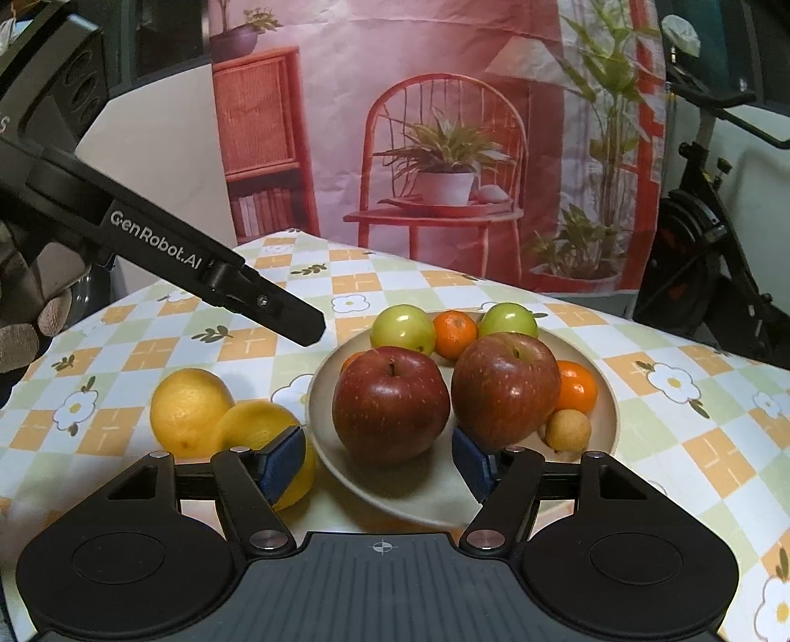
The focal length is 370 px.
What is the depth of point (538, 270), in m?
0.968
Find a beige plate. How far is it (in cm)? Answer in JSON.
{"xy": [426, 491], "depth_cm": 18.6}
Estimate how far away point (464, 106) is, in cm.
71.5
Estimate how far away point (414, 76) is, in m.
0.669
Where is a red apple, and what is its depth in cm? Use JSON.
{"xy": [390, 404], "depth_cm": 16.3}
